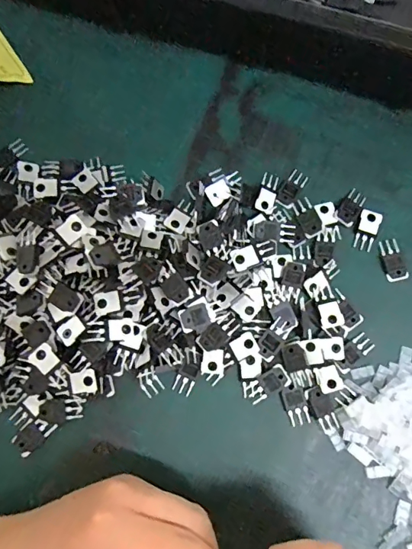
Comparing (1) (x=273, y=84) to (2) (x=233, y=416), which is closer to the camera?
(2) (x=233, y=416)

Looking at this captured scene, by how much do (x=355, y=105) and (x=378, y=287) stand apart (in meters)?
0.153

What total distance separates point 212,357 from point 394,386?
0.411 feet

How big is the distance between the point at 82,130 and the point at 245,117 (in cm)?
13.4

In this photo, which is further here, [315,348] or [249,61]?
[249,61]

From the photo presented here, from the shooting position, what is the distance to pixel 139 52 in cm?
37.4

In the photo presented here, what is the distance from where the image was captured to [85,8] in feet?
1.247

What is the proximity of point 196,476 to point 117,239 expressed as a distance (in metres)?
0.168

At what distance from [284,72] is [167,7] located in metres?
0.116

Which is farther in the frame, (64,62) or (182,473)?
(64,62)

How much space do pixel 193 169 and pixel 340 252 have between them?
5.20 inches

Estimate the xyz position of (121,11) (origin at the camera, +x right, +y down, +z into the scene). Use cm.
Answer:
(-7.3, -22.8, 37.6)

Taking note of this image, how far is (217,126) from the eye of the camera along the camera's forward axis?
0.358 meters

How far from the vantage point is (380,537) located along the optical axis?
0.284 m

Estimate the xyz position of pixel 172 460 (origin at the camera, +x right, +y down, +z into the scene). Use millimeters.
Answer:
(-23, 126, 295)

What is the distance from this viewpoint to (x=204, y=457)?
29.3 centimetres

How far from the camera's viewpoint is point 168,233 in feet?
1.045

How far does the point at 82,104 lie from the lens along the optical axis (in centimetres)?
36.1

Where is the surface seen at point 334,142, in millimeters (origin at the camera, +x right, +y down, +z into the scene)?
(104, -107, 351)

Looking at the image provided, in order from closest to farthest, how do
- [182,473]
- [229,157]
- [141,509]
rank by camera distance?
[141,509], [182,473], [229,157]

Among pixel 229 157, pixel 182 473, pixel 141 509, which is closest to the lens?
pixel 141 509

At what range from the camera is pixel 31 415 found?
298 millimetres

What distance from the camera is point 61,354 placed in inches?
11.57
